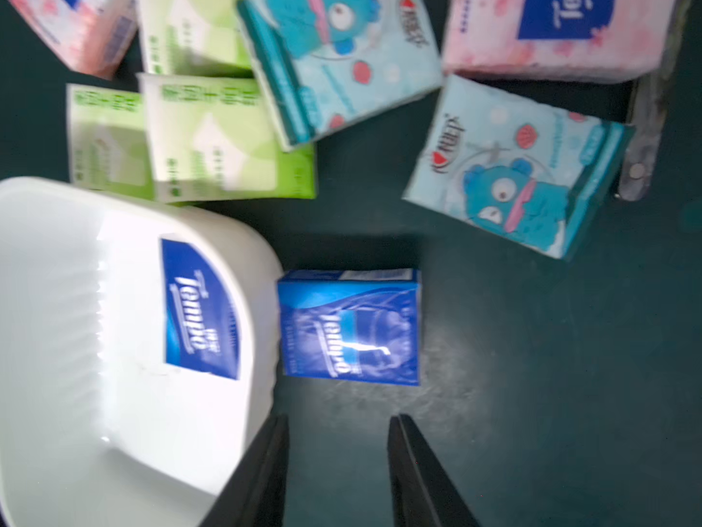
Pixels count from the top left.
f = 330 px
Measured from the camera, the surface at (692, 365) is 17.0cm away.
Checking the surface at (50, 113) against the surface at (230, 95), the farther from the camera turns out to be the surface at (50, 113).
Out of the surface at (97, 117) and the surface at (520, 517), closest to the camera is the surface at (97, 117).
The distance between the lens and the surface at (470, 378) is 19.2cm.
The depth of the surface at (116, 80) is 19.3cm.
